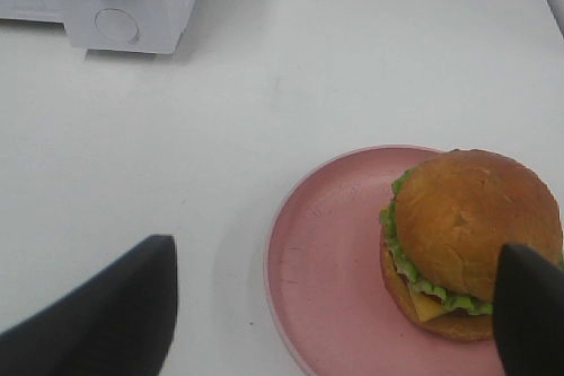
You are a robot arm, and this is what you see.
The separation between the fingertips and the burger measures 18.5 cm.
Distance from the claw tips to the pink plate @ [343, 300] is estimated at 24.8 cm.
